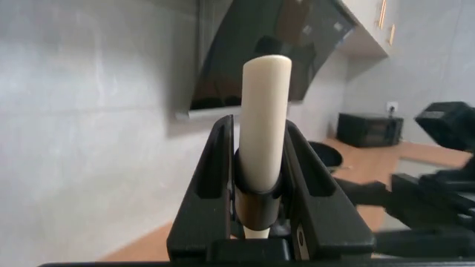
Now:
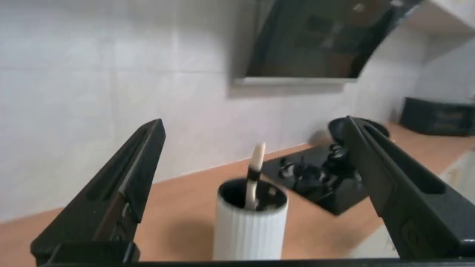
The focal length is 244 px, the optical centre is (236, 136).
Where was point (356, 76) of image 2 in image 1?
[301, 99]
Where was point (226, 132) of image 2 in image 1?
[169, 178]
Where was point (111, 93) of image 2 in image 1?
out of view
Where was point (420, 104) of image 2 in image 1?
[352, 119]
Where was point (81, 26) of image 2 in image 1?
out of view
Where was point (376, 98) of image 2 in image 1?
[315, 116]
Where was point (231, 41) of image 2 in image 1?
[167, 66]
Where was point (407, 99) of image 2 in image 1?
[339, 115]
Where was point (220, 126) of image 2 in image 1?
[159, 173]
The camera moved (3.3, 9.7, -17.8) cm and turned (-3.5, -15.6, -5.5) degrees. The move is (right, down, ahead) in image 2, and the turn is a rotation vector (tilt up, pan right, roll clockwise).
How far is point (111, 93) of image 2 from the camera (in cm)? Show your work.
Same point in image 1: out of view, so can't triangulate
Estimated depth ≈ 70.8 cm
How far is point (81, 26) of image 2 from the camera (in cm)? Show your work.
Same point in image 1: out of view, so can't triangulate
Estimated depth ≈ 61.4 cm
